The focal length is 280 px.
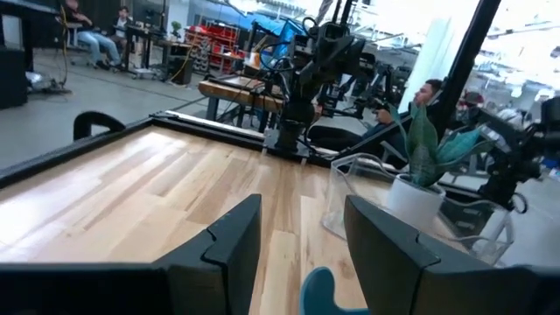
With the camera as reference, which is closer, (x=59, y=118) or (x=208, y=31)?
(x=59, y=118)

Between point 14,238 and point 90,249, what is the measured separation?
3.04 inches

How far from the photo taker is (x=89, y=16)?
14.561ft

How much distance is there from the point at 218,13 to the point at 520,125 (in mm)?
5024

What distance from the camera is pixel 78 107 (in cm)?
349.4

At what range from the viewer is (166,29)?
496.6 cm

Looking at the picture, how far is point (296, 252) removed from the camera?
1.313ft

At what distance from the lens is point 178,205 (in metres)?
0.44

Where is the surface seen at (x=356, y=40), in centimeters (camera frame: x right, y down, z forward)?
(14.1, -22.5, 53.1)

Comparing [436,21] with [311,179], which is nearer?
[311,179]

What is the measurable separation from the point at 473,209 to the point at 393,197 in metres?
0.22

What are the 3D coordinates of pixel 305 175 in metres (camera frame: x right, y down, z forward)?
(0.058, 0.037, 0.684)

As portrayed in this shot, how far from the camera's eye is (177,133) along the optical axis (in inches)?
29.73

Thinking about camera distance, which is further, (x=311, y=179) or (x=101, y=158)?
(x=311, y=179)

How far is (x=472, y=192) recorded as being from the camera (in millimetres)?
829

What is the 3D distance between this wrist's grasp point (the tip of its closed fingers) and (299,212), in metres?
0.41

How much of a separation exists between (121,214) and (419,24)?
519.2 centimetres

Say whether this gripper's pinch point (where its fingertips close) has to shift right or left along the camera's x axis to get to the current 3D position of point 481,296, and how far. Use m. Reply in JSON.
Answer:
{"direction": "right", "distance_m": 0.021}

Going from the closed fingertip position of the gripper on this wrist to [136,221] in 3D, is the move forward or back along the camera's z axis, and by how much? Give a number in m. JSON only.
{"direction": "forward", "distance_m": 0.267}

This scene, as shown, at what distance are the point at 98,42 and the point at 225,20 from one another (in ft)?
6.98

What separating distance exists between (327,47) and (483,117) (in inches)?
23.09

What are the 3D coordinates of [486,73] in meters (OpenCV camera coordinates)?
(3.136, -1.317, 4.288)

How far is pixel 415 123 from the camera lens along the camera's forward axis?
0.52 metres

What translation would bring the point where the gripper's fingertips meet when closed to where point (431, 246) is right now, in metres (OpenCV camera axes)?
(0.026, 0.001, -0.043)

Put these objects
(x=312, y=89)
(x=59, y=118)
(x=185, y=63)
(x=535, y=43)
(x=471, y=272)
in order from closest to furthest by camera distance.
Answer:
(x=471, y=272) < (x=312, y=89) < (x=59, y=118) < (x=535, y=43) < (x=185, y=63)

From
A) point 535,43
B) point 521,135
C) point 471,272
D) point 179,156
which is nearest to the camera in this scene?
point 471,272

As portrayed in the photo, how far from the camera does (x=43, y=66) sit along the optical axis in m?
4.25
